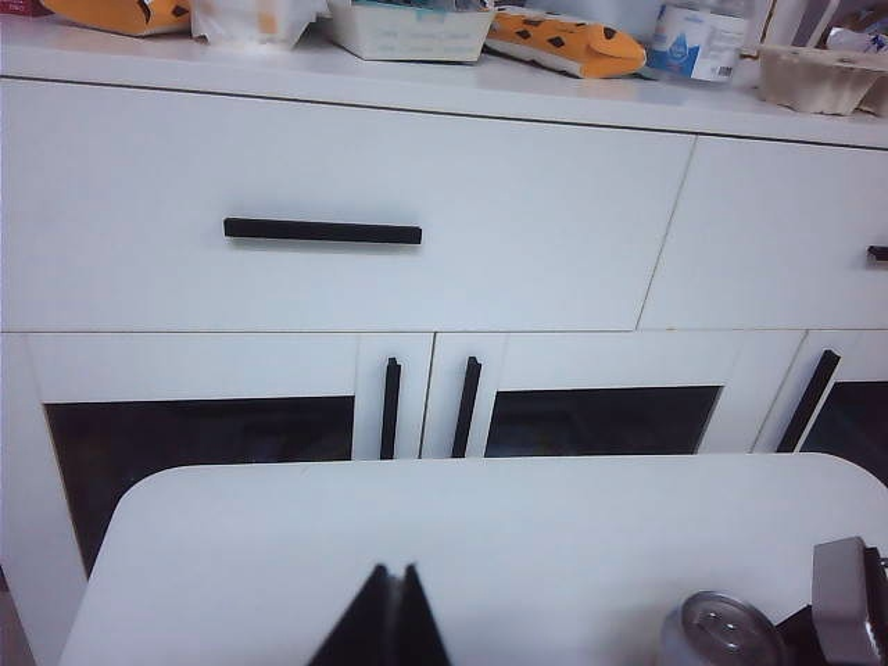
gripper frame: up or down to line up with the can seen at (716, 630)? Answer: down
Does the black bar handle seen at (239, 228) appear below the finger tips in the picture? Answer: no
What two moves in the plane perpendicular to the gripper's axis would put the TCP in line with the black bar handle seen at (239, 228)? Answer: 0.156 m to the left, 0.079 m down
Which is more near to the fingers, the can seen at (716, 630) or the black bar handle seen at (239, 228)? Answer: can
